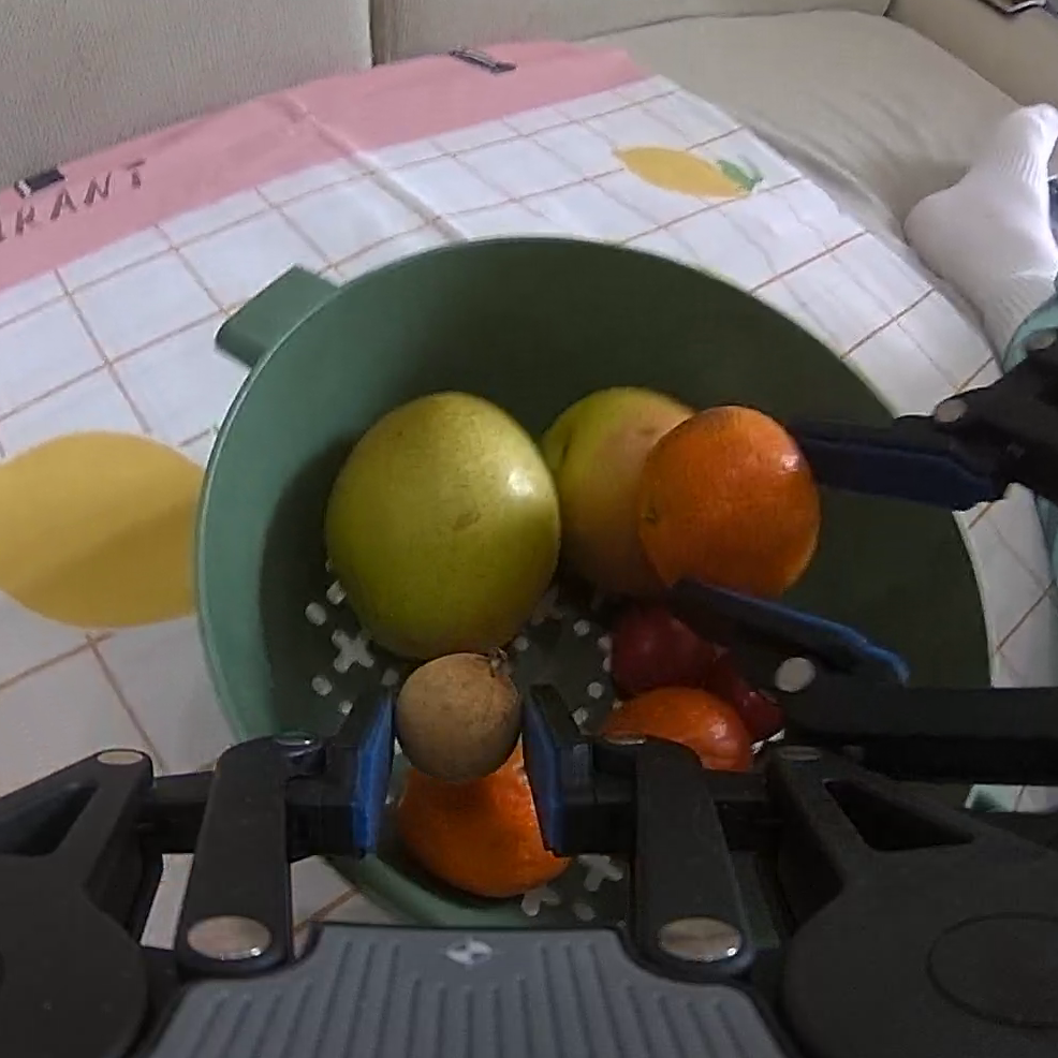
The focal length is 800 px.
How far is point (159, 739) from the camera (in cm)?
20.8
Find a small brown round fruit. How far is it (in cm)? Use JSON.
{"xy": [458, 717], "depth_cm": 14.2}
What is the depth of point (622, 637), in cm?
23.5
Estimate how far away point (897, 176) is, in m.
0.463
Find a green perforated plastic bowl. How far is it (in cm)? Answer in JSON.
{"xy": [259, 485], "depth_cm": 18.7}
